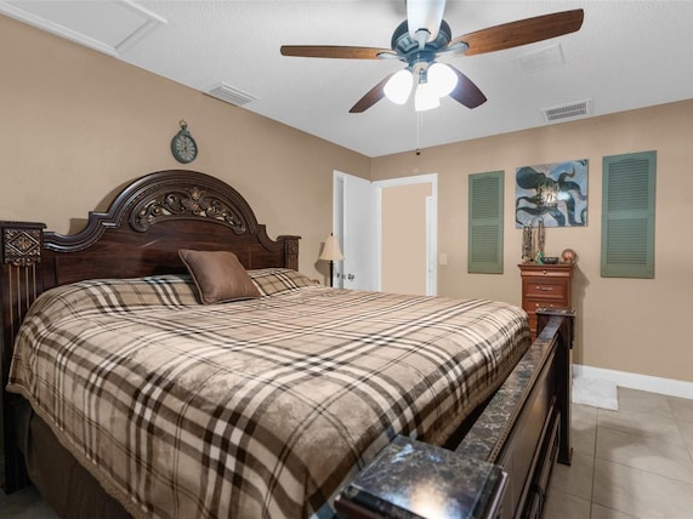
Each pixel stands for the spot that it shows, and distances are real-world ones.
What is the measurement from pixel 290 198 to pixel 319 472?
3.30 m

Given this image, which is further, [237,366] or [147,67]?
[147,67]

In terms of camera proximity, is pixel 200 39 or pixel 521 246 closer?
pixel 200 39

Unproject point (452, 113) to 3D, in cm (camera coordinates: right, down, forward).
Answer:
(100, -137, 332)

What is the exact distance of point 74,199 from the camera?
233 centimetres

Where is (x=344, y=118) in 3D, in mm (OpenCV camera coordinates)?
(-17, -1374, 3474)

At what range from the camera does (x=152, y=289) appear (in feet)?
7.22

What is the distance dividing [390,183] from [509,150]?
1.51 meters

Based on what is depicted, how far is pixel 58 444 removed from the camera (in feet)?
4.89

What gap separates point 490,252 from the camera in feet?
12.9

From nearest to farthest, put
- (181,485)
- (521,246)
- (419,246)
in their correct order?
(181,485) → (521,246) → (419,246)

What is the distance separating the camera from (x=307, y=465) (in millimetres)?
658

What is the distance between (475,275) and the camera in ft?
13.4

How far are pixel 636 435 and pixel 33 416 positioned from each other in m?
3.47

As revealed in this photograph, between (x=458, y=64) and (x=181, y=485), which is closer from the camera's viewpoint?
(x=181, y=485)

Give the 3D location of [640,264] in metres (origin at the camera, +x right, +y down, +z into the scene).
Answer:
(2.65, 0.05, 3.13)

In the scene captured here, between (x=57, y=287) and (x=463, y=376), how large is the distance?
2.18 meters

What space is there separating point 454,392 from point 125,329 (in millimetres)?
1296

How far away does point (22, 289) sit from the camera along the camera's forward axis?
77.9 inches

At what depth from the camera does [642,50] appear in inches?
87.3

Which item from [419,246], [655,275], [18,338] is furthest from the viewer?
[419,246]

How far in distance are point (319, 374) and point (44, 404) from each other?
1.38 metres

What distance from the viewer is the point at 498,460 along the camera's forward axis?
73cm
